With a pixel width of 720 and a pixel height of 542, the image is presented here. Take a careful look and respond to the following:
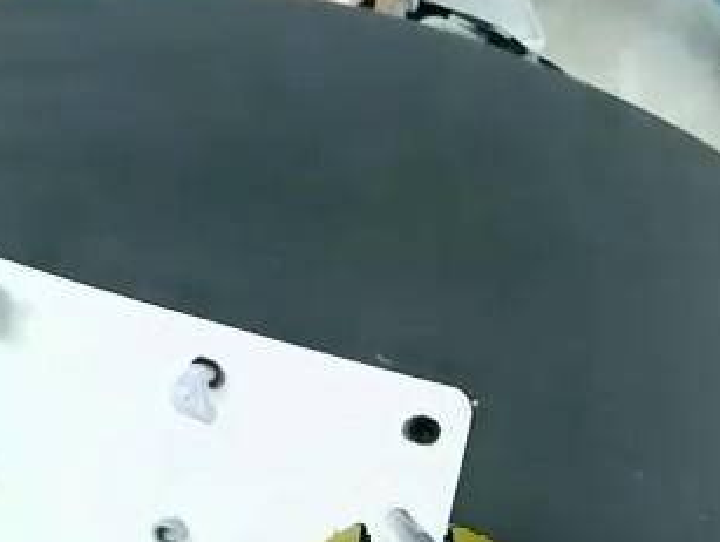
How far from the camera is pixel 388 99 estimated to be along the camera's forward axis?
0.237 metres

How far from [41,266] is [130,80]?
0.104m

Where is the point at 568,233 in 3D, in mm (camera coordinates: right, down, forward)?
(100, -20, 225)

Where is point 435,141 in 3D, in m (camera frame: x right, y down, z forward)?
(0.035, -0.063, 0.232)

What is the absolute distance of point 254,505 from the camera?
0.161 m

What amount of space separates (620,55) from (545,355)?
167.6 centimetres

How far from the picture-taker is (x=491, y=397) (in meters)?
0.193

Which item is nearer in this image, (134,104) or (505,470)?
(505,470)

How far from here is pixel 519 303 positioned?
0.208 metres

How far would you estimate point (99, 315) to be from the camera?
177 millimetres

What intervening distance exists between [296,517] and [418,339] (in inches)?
3.35

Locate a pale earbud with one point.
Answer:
(411,540)

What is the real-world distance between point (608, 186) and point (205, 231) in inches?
7.96

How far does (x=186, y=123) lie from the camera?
21.9 cm

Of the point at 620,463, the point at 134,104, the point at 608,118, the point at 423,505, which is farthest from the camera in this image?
the point at 608,118

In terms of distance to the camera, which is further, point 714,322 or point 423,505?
point 714,322

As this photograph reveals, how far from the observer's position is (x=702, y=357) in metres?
0.213

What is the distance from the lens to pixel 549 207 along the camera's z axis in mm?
228
